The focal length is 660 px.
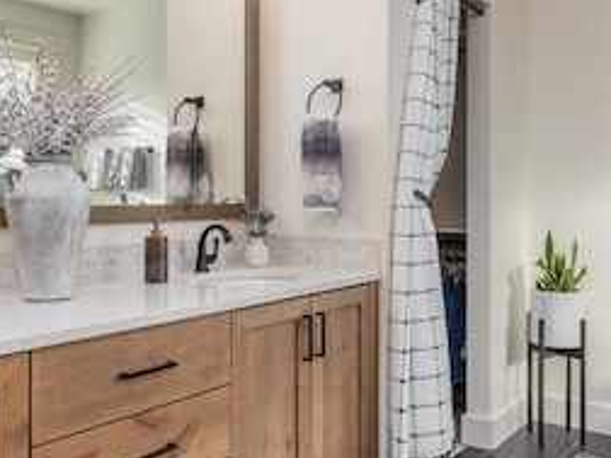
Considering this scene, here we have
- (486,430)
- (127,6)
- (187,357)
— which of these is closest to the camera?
(187,357)

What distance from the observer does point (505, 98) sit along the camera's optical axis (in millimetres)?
3133

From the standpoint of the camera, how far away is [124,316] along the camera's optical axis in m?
1.49

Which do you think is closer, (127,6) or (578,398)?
(127,6)

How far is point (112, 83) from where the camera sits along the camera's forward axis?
2.10m

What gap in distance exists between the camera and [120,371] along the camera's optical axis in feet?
4.87

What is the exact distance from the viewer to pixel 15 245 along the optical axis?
66.6 inches

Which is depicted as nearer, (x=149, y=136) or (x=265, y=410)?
(x=265, y=410)

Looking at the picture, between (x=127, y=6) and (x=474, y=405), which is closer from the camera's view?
(x=127, y=6)

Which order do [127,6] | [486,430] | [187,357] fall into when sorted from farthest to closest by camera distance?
1. [486,430]
2. [127,6]
3. [187,357]

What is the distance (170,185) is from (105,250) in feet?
1.08

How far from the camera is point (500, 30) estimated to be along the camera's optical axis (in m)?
3.09

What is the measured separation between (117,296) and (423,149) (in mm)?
1183

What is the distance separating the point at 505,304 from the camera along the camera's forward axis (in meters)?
3.14

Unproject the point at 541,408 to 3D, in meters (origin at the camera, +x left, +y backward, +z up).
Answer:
(-1.12, -2.98, -0.83)

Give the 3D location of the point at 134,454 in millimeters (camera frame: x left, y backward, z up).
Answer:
(365, -1526, -496)

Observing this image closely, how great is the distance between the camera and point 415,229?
234 centimetres

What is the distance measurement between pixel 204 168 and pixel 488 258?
1402mm

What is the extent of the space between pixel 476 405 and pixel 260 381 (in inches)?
61.7

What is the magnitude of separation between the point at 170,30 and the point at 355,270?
105cm

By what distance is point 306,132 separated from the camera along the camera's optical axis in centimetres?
236

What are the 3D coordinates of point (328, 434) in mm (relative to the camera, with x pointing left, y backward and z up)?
(-88, -2115, -652)

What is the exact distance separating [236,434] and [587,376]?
2.16m
